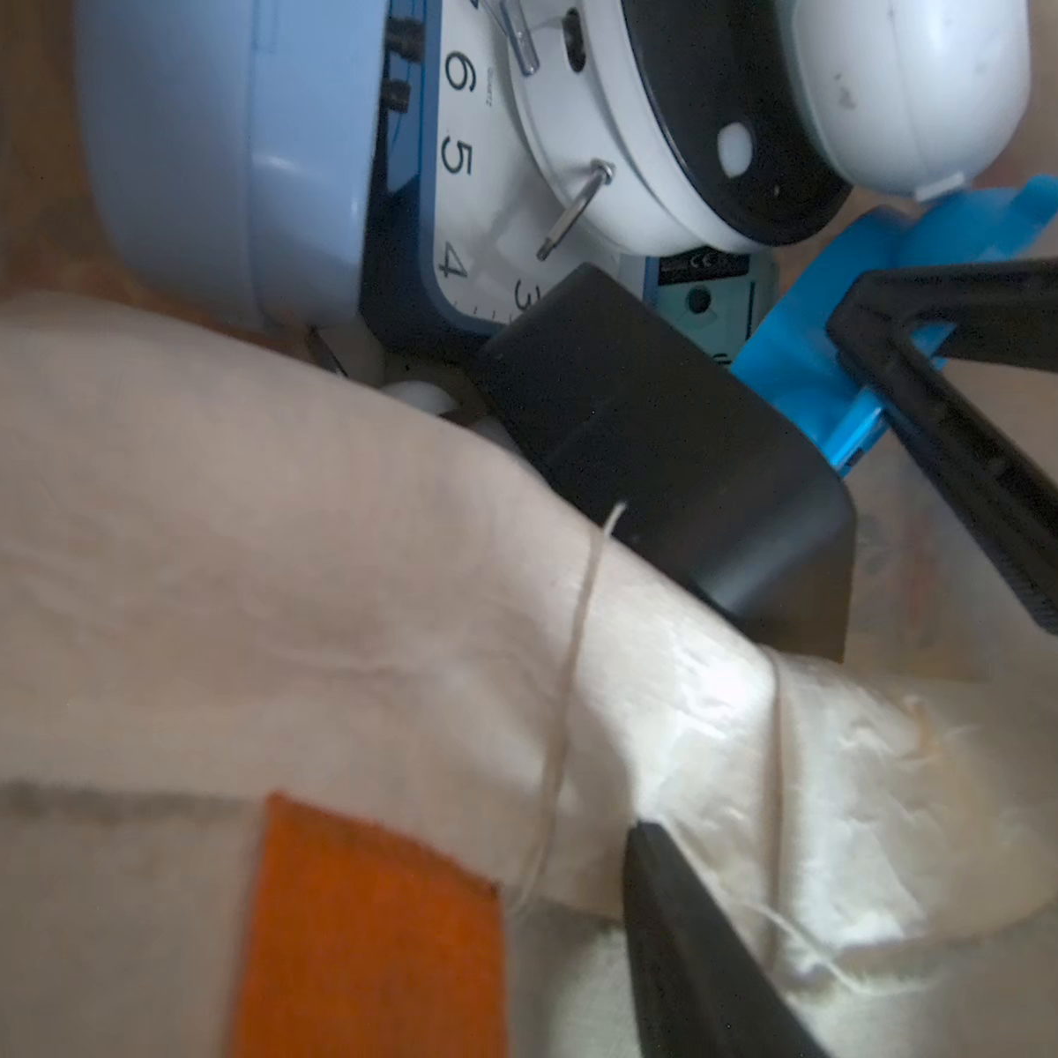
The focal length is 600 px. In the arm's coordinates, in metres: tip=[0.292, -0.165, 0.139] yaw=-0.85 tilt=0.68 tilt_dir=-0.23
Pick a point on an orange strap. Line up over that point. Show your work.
Orange strap: at (376, 927)
Spot straight below the gripper: (500, 859)
Offset right in the image: about -0.025 m
Offset up in the image: about 0.006 m, after correcting for the viewing angle (in raw pixels, the point is below the landing spot)
Image right, in the arm's axes = (cos(yaw), sin(yaw)) = (cos(-0.85), sin(-0.85)) = (0.660, -0.751)
Image up, in the arm's axes = (-sin(yaw), cos(yaw)) = (0.751, 0.660)
Move = offset right * image right + offset up * image up = -0.025 * (0.660, -0.751) + 0.006 * (0.751, 0.660) = (-0.012, 0.023) m
Target = tip + move = (0.292, -0.165) + (-0.012, 0.023) = (0.280, -0.142) m
Length of the move = sqrt((-0.012)^2 + 0.023^2) = 0.026 m
Lined up before moving (within 0.02 m)? 0.026 >= 0.02, so no
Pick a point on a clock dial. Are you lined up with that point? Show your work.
Clock dial: at (488, 192)
Spot straight below the gripper: (500, 859)
Offset right in the image: about 0.053 m, after correcting for the viewing angle (in raw pixels, the point is left of the landing spot)
Offset up in the image: about 0.137 m
Image right, in the arm's axes = (cos(yaw), sin(yaw)) = (cos(-0.85), sin(-0.85)) = (0.660, -0.751)
Image up, in the arm's axes = (-sin(yaw), cos(yaw)) = (0.751, 0.660)
Move = offset right * image right + offset up * image up = 0.053 * (0.660, -0.751) + 0.137 * (0.751, 0.660) = (0.138, 0.051) m
Target = tip + move = (0.292, -0.165) + (0.138, 0.051) = (0.430, -0.114) m
Length of the move = sqrt(0.138^2 + 0.051^2) = 0.147 m
Lined up (within 0.02 m)? 0.147 >= 0.02, so no
